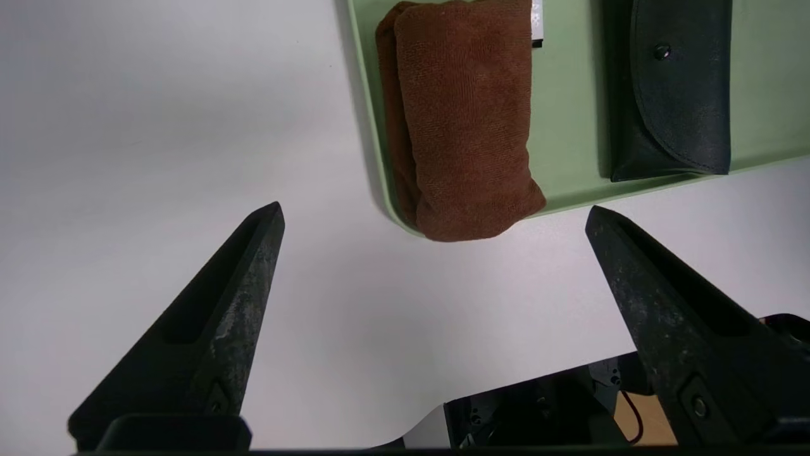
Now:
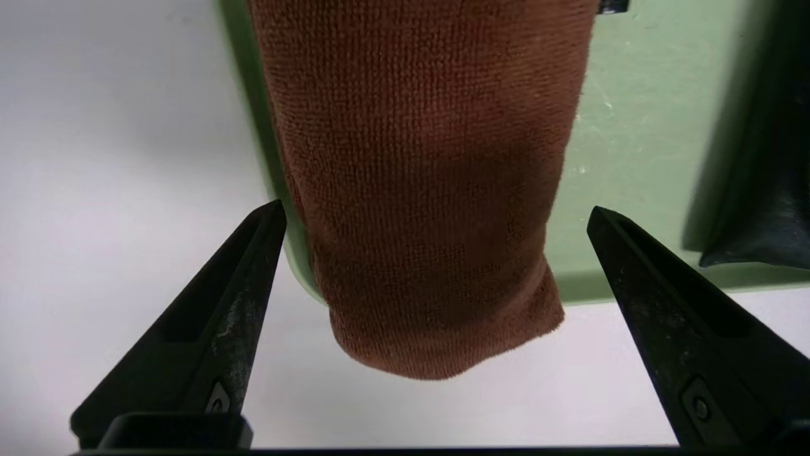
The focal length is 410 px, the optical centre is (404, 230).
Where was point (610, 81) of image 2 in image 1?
[540, 83]
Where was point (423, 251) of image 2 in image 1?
[479, 134]
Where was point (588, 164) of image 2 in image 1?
[539, 128]
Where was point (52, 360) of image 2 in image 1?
hidden
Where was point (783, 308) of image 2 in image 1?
[667, 214]
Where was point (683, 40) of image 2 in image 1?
[569, 62]
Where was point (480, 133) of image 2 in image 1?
[498, 78]
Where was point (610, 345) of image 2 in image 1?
[577, 254]
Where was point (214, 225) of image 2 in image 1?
[330, 184]
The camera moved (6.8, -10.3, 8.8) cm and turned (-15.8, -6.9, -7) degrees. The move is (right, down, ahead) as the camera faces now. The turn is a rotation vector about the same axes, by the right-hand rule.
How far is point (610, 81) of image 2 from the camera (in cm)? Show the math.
Same point in image 1: (540, 83)
Lens distortion: small
With the camera's turn undone = (540, 83) rotated by (15.8, 6.9, 7) degrees = (653, -50)
Shift in y = -50 - 81 = -131 px
Pixels from centre = -50 - 230 = -280 px
Depth = (focal length * move down - pixels from centre * move ahead) / shift = (410 * (-10.3) - (-280) * 8.8) / (-131) = (-4223 - (-2464)) / (-131) = -1759 / (-131) = 13.4 cm
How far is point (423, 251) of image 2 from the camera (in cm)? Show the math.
Same point in image 1: (479, 134)
Lens distortion: small
With the camera's turn undone = (479, 134) rotated by (15.8, 6.9, 7) degrees = (564, 12)
Shift in y = 12 - 251 = -239 px
Pixels from centre = 12 - 230 = -218 px
Depth = (focal length * move down - pixels from centre * move ahead) / shift = (410 * (-10.3) - (-218) * 8.8) / (-239) = (-4223 - (-1918.4)) / (-239) = -2304.6 / (-239) = 9.6 cm
